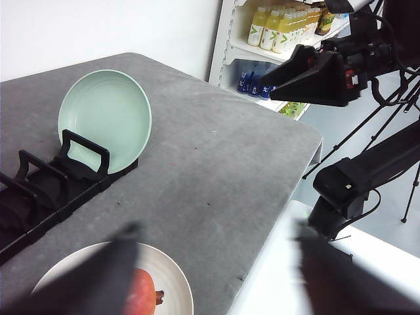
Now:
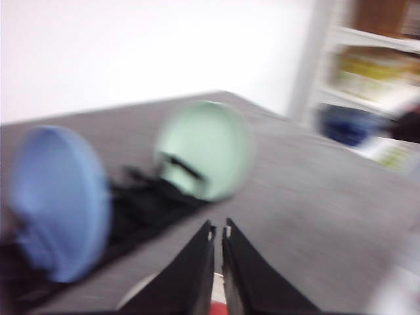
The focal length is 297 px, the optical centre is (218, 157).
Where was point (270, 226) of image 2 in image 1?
[176, 185]
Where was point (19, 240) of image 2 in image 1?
out of view
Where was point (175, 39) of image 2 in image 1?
out of view
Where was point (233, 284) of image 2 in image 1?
on the gripper
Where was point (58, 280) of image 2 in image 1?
out of view
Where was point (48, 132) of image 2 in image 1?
out of view
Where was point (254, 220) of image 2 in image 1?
[161, 182]
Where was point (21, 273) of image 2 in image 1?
out of view
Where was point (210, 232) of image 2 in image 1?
on the gripper
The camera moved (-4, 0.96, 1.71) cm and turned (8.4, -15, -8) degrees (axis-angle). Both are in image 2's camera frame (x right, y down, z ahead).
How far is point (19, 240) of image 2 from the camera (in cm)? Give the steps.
Match in image 1: out of view, so can't triangulate
Depth ≈ 42.8 cm
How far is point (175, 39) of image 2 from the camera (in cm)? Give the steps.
Match in image 1: out of view, so can't triangulate
Depth ≈ 93.9 cm
